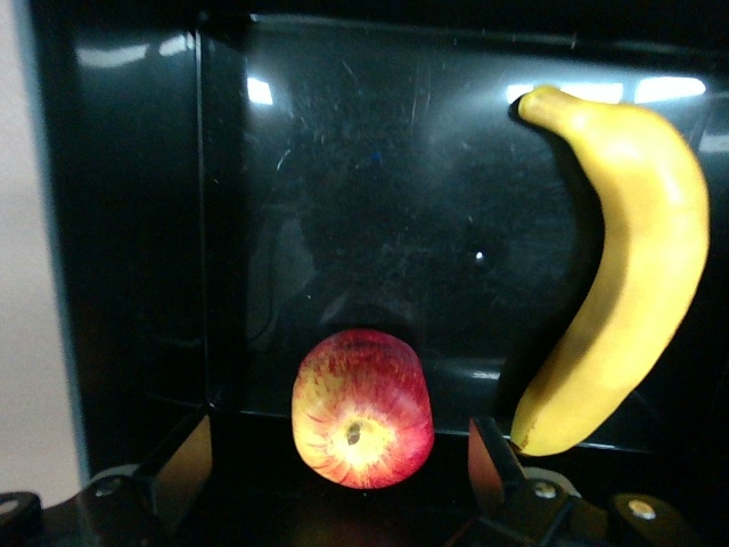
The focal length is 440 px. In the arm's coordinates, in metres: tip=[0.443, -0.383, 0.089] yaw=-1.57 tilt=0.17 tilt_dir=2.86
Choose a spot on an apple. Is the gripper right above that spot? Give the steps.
Apple: at (361, 408)
Going straight down, the gripper lands at: (347, 403)
Gap right in the image ≈ 0.006 m
Gap up in the image ≈ -0.003 m
Image right, in the arm's axes = (cos(yaw), sin(yaw)) = (cos(-1.57), sin(-1.57)) = (0.001, -1.000)
Image up, in the arm's axes = (-sin(yaw), cos(yaw)) = (1.000, 0.001)
Move = gap right × image right + gap up × image up = 0.006 × (0.001, -1.000) + (-0.003) × (1.000, 0.001) = (-0.003, -0.006) m
Target = tip + move = (0.443, -0.383) + (-0.003, -0.006) = (0.440, -0.389) m
Distance to move = √((-0.003)² + (-0.006)²) = 0.007 m
Lined up (within 0.02 m)? 0.007 < 0.02, so yes
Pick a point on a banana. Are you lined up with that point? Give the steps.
Banana: at (621, 286)
Going straight down, the gripper lands at: (347, 403)
Gap right in the image ≈ 0.126 m
Gap up in the image ≈ 0.045 m
Image right, in the arm's axes = (cos(yaw), sin(yaw)) = (cos(-1.57), sin(-1.57)) = (0.001, -1.000)
Image up, in the arm's axes = (-sin(yaw), cos(yaw)) = (1.000, 0.001)
Move = gap right × image right + gap up × image up = 0.126 × (0.001, -1.000) + 0.045 × (1.000, 0.001) = (0.045, -0.126) m
Target = tip + move = (0.443, -0.383) + (0.045, -0.126) = (0.488, -0.509) m
Distance to move = √(0.045² + (-0.126)²) = 0.134 m
Lined up (within 0.02 m)? 0.134 ≥ 0.02, so no
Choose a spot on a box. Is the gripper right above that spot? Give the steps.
Box: at (376, 205)
Going straight down, the gripper lands at: (347, 403)
Gap right in the image ≈ 0.012 m
Gap up in the image ≈ 0.080 m
Image right, in the arm's axes = (cos(yaw), sin(yaw)) = (cos(-1.57), sin(-1.57)) = (0.001, -1.000)
Image up, in the arm's axes = (-sin(yaw), cos(yaw)) = (1.000, 0.001)
Move = gap right × image right + gap up × image up = 0.012 × (0.001, -1.000) + 0.080 × (1.000, 0.001) = (0.080, -0.012) m
Target = tip + move = (0.443, -0.383) + (0.080, -0.012) = (0.523, -0.395) m
Distance to move = √(0.080² + (-0.012)²) = 0.081 m
Lined up (within 0.02 m)? 0.081 ≥ 0.02, so no
